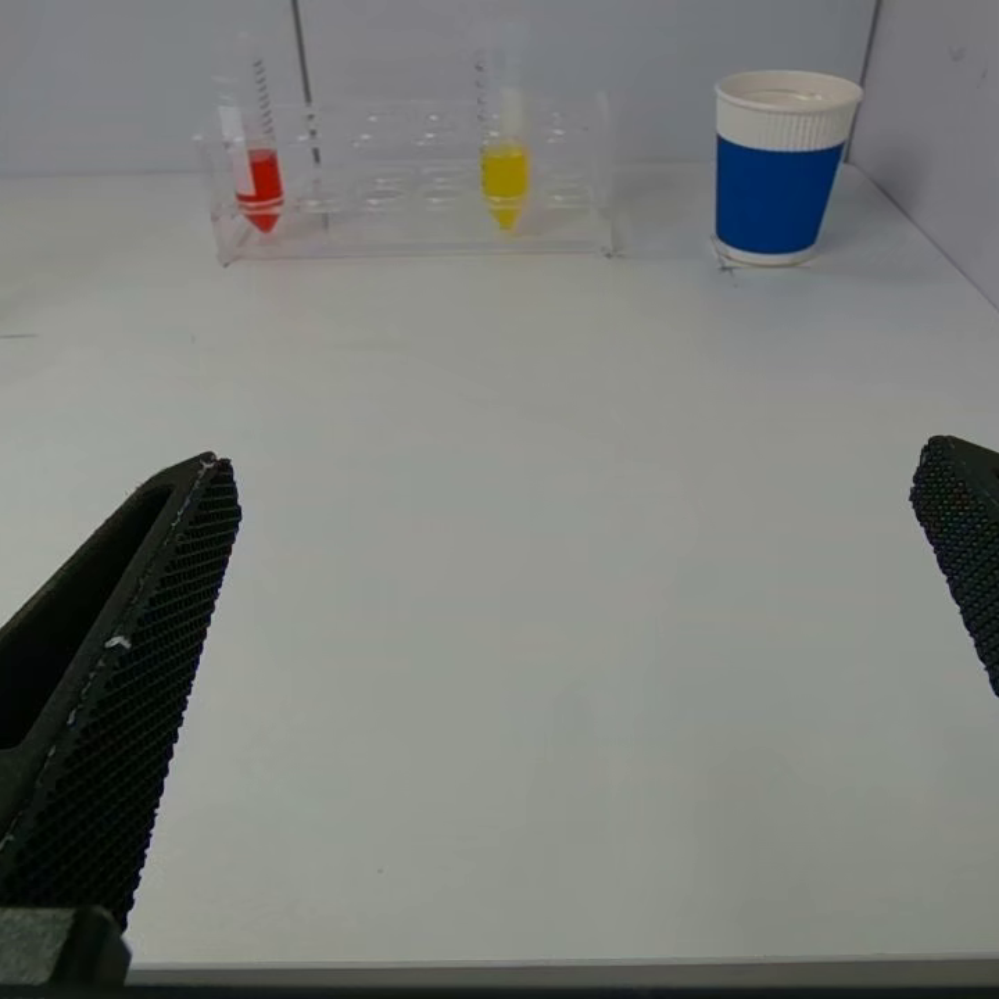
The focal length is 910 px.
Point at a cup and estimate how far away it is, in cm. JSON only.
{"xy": [786, 108], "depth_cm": 46.0}
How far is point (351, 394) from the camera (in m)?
0.422
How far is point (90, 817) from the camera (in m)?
0.080
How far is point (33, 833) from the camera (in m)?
0.071
